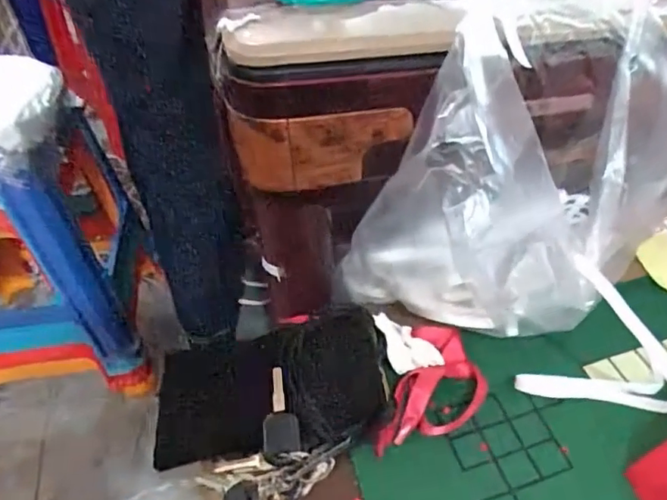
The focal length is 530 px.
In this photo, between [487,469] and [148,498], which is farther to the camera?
[148,498]

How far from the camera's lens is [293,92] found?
1.319 ft

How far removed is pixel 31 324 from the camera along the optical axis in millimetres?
961

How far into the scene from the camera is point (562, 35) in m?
0.407

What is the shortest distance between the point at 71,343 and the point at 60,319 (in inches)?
1.93

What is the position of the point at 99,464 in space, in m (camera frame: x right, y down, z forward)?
(-0.402, 0.378, 0.971)

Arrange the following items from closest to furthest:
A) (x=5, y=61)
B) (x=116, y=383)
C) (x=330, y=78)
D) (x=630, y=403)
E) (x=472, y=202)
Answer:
(x=472, y=202), (x=330, y=78), (x=630, y=403), (x=5, y=61), (x=116, y=383)

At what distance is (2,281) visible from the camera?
1.284 metres

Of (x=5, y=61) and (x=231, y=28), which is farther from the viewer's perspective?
(x=5, y=61)

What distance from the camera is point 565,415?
1.443 ft

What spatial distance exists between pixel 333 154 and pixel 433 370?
0.208 metres

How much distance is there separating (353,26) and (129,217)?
86.1 cm

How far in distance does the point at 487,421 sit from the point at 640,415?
0.135 m

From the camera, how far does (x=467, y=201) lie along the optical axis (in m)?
0.353

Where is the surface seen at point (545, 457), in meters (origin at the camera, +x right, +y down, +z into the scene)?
(0.178, 0.173, 0.422)

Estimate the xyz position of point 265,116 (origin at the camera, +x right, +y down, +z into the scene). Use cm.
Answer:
(-4.9, -10.1, 41.8)

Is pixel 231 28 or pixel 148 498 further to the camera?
pixel 148 498

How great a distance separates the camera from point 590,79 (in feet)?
1.423

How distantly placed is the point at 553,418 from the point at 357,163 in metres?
0.278

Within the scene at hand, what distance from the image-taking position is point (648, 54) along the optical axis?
401 mm

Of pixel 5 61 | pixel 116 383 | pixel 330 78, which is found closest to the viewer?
pixel 330 78

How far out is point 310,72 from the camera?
0.392m

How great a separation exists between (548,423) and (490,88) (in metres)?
0.288
